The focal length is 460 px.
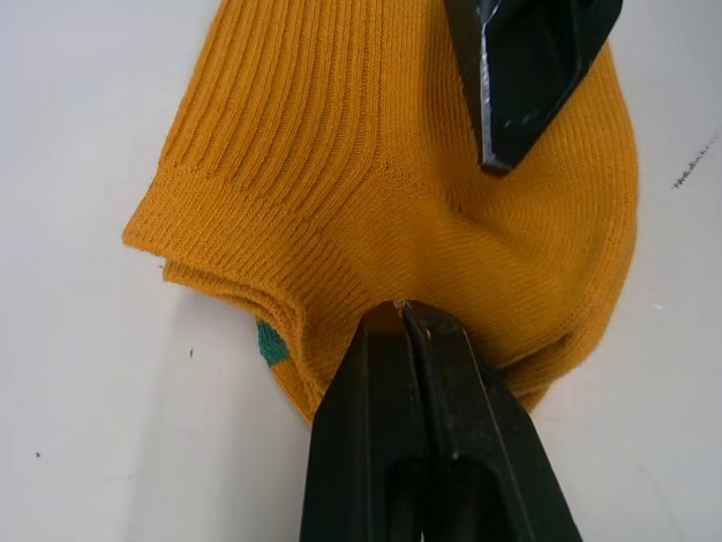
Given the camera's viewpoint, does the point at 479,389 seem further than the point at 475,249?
No

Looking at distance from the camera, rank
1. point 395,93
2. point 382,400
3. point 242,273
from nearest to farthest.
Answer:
point 382,400, point 242,273, point 395,93

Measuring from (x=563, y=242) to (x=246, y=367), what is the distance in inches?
2.88

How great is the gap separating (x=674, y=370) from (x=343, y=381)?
2.85 inches

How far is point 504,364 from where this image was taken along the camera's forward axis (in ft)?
0.270

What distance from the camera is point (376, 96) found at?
0.104 meters

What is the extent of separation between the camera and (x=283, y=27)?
0.102 meters

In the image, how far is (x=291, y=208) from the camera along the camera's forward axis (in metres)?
0.093

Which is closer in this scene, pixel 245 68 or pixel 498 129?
pixel 498 129

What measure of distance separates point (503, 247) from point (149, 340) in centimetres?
8.8

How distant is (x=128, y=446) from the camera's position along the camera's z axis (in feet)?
0.338

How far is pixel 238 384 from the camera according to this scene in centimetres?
10.5

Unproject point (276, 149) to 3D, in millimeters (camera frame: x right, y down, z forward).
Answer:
(-18, -25, 95)

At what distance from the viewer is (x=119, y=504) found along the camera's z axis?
0.098 metres

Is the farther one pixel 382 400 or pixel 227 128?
pixel 227 128

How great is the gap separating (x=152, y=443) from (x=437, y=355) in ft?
0.239

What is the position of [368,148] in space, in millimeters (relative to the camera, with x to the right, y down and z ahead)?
(2, -27, 101)

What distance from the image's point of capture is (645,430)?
0.090 metres

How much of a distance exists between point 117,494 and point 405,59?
0.387 feet

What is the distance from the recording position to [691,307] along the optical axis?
98mm

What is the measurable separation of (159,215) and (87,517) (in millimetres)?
69

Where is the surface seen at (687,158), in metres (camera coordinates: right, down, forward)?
(0.085, -0.029, 0.117)

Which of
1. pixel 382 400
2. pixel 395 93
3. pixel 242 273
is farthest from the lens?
pixel 395 93
